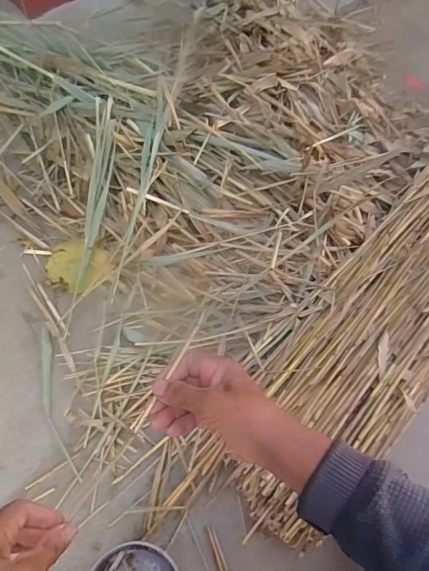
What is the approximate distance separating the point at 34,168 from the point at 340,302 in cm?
78.2

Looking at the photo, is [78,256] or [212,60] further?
[212,60]

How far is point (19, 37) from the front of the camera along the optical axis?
116.8 centimetres

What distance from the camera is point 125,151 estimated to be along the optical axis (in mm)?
935

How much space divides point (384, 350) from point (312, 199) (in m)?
0.36

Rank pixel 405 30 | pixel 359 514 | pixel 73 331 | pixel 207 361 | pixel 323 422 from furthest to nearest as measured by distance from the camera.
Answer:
pixel 405 30 → pixel 73 331 → pixel 323 422 → pixel 207 361 → pixel 359 514

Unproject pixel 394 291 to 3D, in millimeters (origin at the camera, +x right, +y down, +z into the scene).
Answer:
(398, 14, 944)

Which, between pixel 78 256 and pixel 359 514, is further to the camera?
pixel 78 256

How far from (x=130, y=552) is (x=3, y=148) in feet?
3.14

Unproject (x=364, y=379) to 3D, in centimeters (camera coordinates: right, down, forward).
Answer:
(29.5, 18.7, 82.7)

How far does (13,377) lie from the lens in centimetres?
83.8

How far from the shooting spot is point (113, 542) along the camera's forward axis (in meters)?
0.73

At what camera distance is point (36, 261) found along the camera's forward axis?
0.94m

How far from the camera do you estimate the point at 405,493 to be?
0.32 m

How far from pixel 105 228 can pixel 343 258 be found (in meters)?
0.57

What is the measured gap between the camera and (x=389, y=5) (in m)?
1.67

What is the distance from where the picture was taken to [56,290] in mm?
927

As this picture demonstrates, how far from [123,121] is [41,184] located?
24.3cm

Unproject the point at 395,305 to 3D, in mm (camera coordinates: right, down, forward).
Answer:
(392, 45, 923)

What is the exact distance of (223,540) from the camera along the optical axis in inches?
29.35

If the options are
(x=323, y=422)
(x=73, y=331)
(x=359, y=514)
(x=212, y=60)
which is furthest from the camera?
(x=212, y=60)

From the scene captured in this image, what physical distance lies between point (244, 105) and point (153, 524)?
95.3 centimetres

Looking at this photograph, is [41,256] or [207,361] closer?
[207,361]
